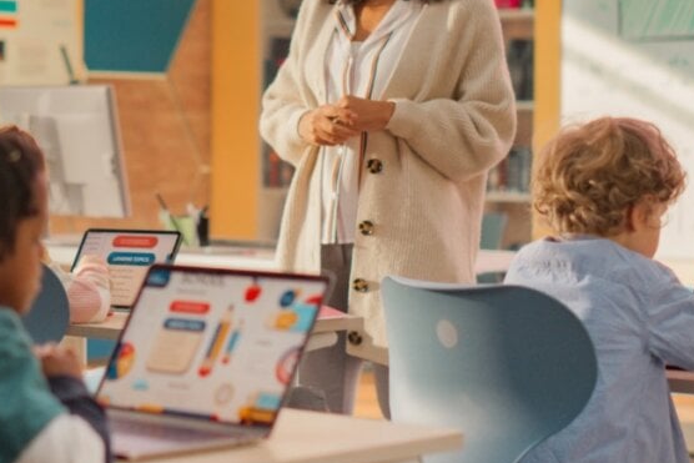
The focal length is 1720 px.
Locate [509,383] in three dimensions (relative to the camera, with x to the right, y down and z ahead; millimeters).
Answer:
(235, 220, 2503)

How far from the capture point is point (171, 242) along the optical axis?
3.53 metres

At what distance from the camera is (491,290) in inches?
96.9

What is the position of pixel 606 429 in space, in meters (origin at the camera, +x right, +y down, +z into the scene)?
(0.38, 0.29, 2.56)

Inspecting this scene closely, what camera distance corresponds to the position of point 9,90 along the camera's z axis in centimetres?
511

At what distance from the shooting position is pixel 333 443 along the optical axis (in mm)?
2040

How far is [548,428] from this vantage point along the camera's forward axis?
2471 millimetres

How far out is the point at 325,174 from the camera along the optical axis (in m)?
3.57

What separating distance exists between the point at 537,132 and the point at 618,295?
445 cm

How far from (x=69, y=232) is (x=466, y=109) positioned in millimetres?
4212

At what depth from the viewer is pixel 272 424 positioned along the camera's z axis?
6.54 ft

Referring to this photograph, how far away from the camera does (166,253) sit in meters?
3.54

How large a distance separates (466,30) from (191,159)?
472 centimetres

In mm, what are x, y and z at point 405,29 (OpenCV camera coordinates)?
(119, -416, 3538)

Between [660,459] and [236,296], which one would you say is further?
[660,459]

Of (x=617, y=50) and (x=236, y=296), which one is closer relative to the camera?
(x=236, y=296)

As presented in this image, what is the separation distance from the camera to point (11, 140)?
76.2 inches

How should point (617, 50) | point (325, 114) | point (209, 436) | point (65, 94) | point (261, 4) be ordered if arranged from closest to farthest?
point (209, 436), point (325, 114), point (65, 94), point (617, 50), point (261, 4)

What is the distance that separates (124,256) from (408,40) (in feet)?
2.45

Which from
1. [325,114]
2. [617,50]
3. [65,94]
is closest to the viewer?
[325,114]

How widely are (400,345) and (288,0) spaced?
17.7 feet

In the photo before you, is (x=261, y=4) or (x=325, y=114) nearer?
(x=325, y=114)

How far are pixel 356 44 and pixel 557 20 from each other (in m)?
3.50
